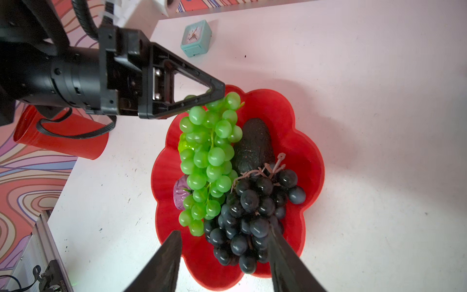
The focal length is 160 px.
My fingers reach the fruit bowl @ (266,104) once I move 6 cm to the right, 3 cm up and 18 cm forward.
